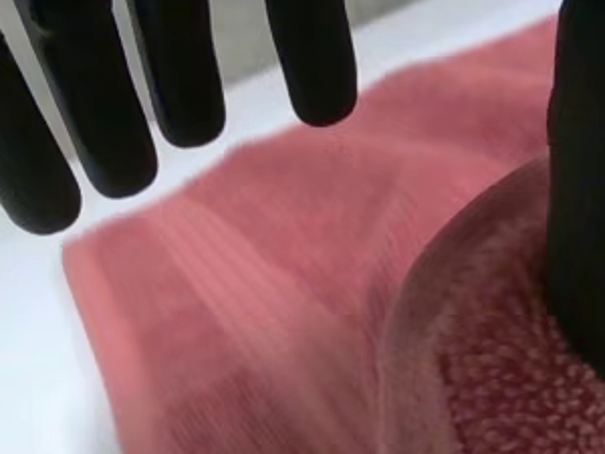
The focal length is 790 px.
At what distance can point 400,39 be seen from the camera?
23.25 inches

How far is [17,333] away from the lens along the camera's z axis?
344mm

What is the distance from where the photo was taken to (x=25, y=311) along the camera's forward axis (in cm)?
36.5

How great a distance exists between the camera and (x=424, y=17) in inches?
24.86

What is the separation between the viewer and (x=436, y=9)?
0.638 m
